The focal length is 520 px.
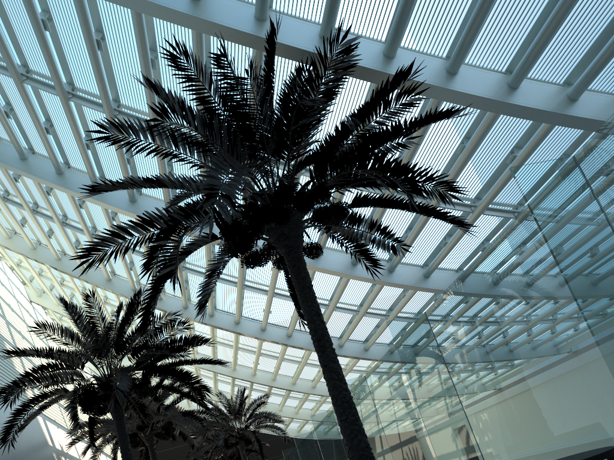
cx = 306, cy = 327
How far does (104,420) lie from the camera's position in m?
16.3

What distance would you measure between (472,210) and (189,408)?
92.7ft

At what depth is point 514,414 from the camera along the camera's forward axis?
195 inches

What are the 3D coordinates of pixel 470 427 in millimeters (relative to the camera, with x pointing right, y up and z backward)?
(1811, -1112, -5795)

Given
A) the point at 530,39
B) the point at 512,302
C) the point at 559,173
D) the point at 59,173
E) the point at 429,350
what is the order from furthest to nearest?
the point at 59,173, the point at 530,39, the point at 429,350, the point at 512,302, the point at 559,173

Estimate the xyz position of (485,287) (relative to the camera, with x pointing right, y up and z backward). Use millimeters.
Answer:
(1685, 371, -4921)

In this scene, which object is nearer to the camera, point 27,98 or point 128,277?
point 27,98

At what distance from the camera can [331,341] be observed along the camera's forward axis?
6498 mm

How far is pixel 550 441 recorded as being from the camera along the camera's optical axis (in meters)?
4.53

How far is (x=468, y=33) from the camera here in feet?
23.2

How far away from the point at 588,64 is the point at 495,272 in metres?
5.15

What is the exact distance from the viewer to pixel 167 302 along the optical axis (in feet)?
61.0

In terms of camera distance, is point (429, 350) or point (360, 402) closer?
point (429, 350)

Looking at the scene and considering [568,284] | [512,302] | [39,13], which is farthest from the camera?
[39,13]

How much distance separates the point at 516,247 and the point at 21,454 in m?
11.7

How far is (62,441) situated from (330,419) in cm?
1002

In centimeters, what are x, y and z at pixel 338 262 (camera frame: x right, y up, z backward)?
(80, 164, -1325)

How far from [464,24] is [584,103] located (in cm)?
223

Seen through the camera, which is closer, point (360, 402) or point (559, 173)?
point (559, 173)

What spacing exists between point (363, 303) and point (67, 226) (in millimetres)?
9337

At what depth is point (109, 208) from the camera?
13.0 meters

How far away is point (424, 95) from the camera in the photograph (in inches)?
305

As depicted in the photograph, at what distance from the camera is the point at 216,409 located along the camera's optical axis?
78.2 ft
